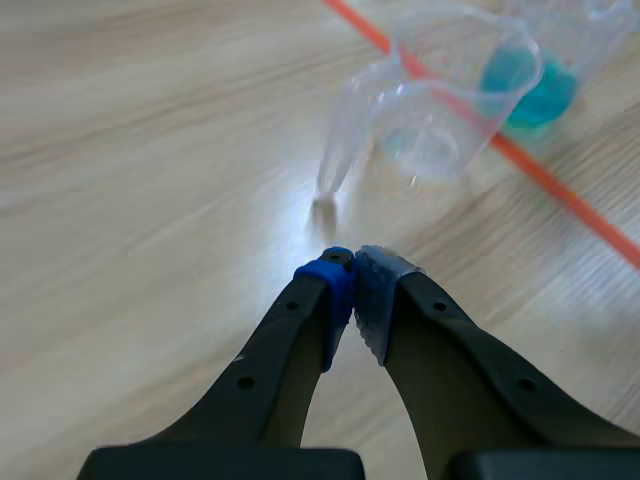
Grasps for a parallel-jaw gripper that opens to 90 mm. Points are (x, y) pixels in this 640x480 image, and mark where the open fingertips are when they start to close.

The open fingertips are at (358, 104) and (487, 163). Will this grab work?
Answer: No

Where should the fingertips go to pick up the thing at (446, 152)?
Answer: [[366, 94], [492, 150]]

